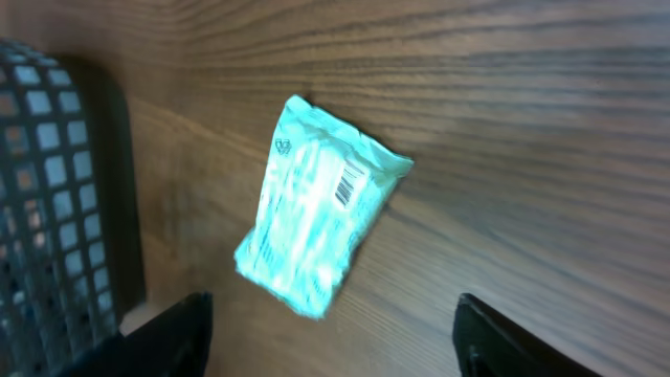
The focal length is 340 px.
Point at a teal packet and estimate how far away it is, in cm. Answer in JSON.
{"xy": [333, 172], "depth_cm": 18.7}
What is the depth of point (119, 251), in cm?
41.0
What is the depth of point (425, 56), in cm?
16.8
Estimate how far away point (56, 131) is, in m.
0.304
